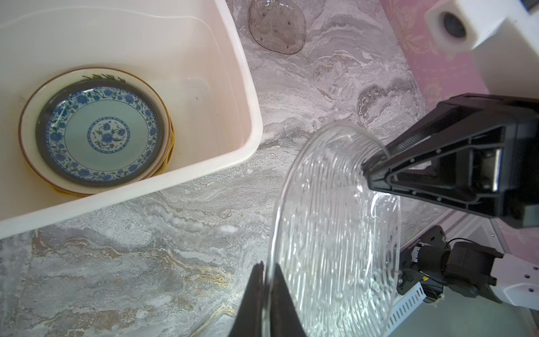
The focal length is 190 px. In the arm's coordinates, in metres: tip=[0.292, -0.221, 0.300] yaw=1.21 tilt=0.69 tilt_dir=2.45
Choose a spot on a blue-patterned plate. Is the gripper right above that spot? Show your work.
Blue-patterned plate: pixel (100, 123)
Going straight down, the gripper lands at: (225, 221)
Error right in the picture ≈ -0.198 m
Error up in the picture ≈ 0.144 m
Picture right, in the arm's axes = (cos(yaw), sin(yaw)) = (cos(1.21), sin(1.21)) = (0.353, 0.936)
Picture up, in the arm's axes = (-sin(yaw), cos(yaw)) = (-0.936, 0.353)
Move = error right × picture right + error up × picture up = -0.198 × (0.353, 0.936) + 0.144 × (-0.936, 0.353) = (-0.205, -0.134) m
Target = tip + move = (0.292, -0.221) + (-0.205, -0.134) = (0.087, -0.355) m
Distance to move = √((-0.205)² + (-0.134)²) = 0.245 m
Lined up (within 0.02 m)? 0.245 ≥ 0.02, so no
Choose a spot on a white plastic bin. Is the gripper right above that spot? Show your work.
White plastic bin: pixel (173, 42)
Going straight down, the gripper lands at: (225, 221)
Error right in the picture ≈ -0.098 m
Error up in the picture ≈ 0.266 m
Picture right, in the arm's axes = (cos(yaw), sin(yaw)) = (cos(1.21), sin(1.21)) = (0.353, 0.936)
Picture up, in the arm's axes = (-sin(yaw), cos(yaw)) = (-0.936, 0.353)
Move = error right × picture right + error up × picture up = -0.098 × (0.353, 0.936) + 0.266 × (-0.936, 0.353) = (-0.284, 0.002) m
Target = tip + move = (0.292, -0.221) + (-0.284, 0.002) = (0.008, -0.219) m
Distance to move = √((-0.284)² + 0.002²) = 0.284 m
Lined up (within 0.02 m)? 0.284 ≥ 0.02, so no
